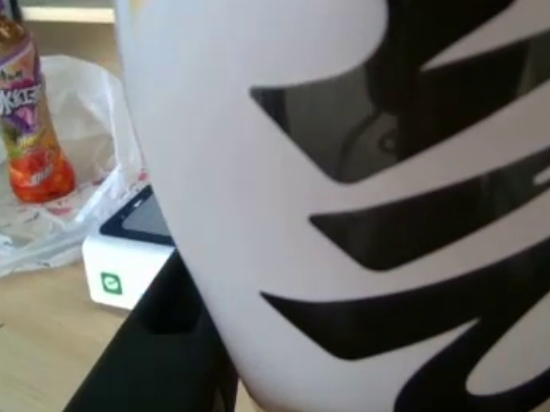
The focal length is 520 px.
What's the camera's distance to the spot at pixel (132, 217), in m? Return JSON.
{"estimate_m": 0.43}

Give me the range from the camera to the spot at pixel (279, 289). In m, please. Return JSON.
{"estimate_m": 0.06}

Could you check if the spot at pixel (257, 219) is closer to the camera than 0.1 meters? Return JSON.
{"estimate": true}

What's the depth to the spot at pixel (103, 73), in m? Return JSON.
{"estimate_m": 0.60}

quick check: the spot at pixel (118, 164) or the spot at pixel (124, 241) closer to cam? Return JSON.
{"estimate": "spot at pixel (124, 241)"}

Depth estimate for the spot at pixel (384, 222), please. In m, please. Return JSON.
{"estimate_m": 0.05}

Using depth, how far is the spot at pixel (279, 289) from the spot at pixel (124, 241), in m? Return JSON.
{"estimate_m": 0.35}

